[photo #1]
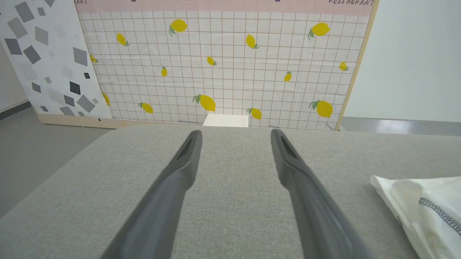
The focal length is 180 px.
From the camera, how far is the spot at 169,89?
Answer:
It's about 0.922 m away.
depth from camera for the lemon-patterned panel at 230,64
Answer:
0.829 m.
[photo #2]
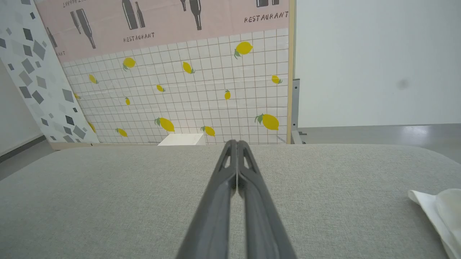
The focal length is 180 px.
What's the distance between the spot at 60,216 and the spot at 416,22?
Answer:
About 1.362 m apart.
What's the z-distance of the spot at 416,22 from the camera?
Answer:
Looks like 0.740 m.
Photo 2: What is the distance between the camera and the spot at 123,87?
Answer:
It's roughly 0.983 m from the lens.
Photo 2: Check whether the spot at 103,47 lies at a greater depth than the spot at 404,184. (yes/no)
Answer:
yes
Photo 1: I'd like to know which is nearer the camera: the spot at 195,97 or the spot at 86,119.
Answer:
The spot at 195,97 is closer.
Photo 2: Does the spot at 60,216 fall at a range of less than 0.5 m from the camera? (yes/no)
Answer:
yes
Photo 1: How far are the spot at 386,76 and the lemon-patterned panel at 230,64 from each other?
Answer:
0.884 m or so.
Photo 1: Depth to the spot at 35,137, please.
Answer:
1.031 m.
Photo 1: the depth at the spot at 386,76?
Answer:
Its depth is about 0.961 m.
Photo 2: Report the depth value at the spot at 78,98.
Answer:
It's roughly 1.086 m from the lens.
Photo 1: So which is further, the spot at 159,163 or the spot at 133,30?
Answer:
That would be the spot at 133,30.
